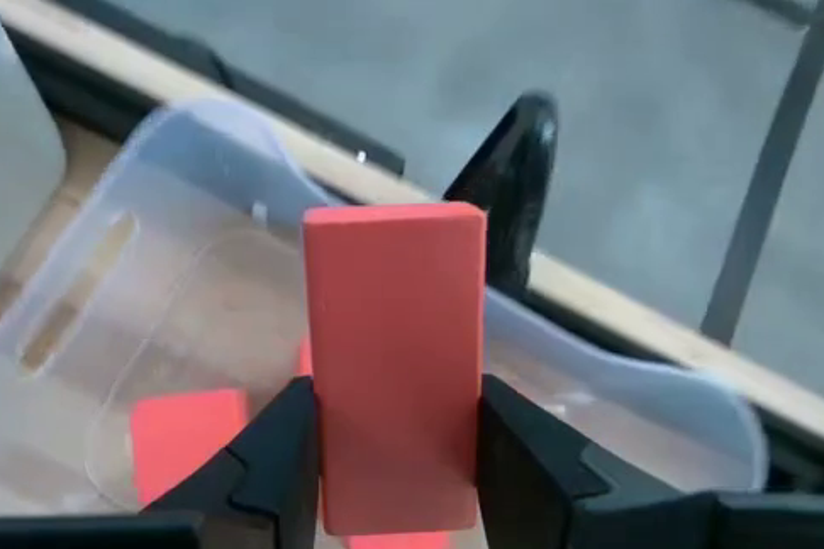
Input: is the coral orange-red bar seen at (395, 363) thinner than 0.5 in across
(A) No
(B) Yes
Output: A
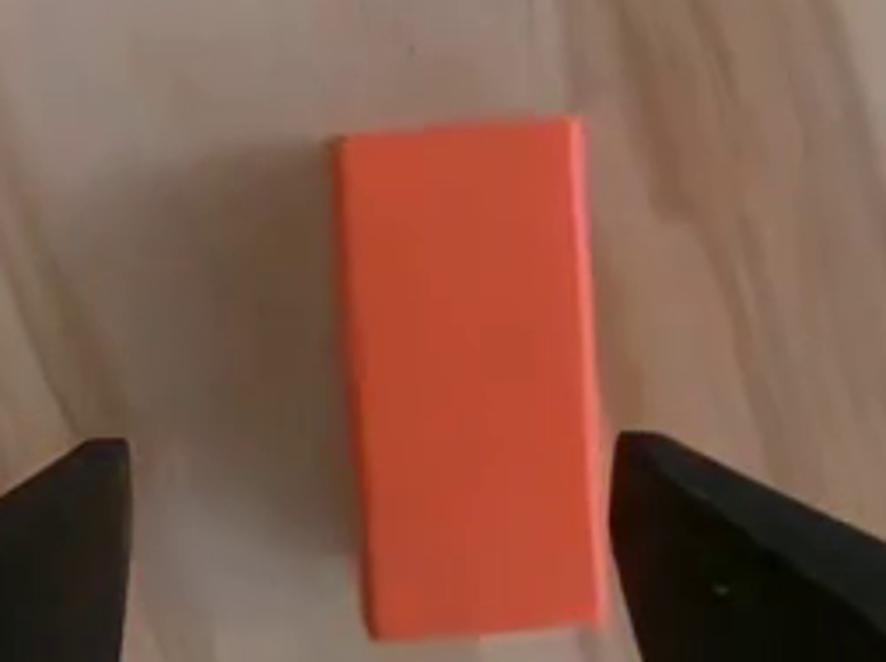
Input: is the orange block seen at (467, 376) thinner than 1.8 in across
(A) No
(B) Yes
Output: B
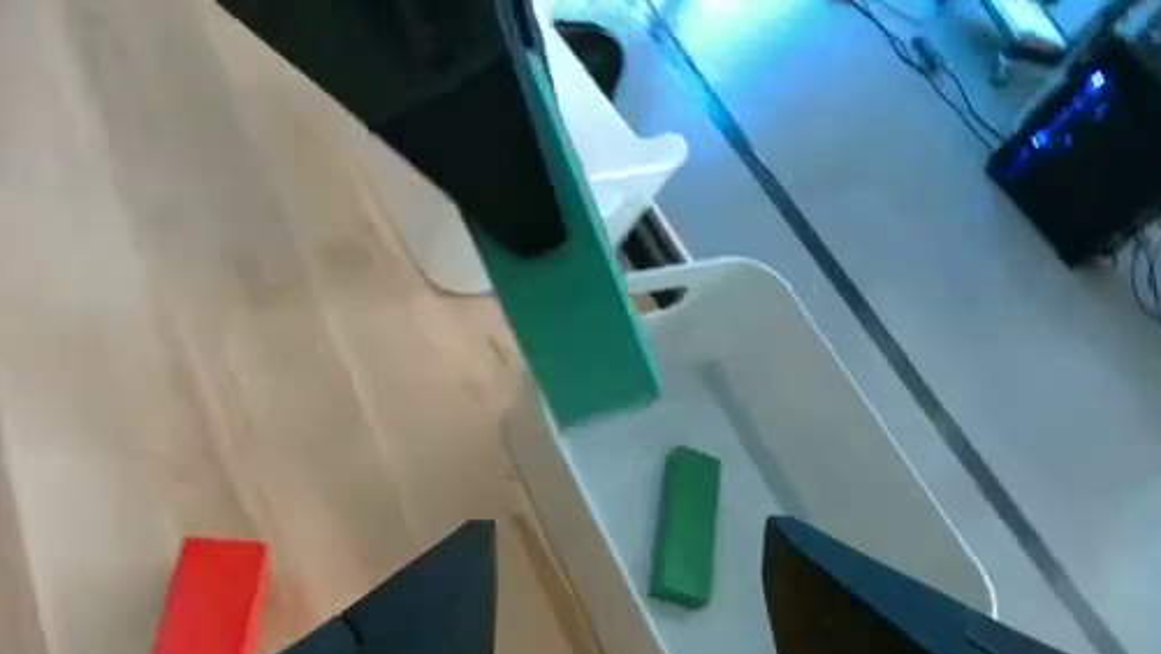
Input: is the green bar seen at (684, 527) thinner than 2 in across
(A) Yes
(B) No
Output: A
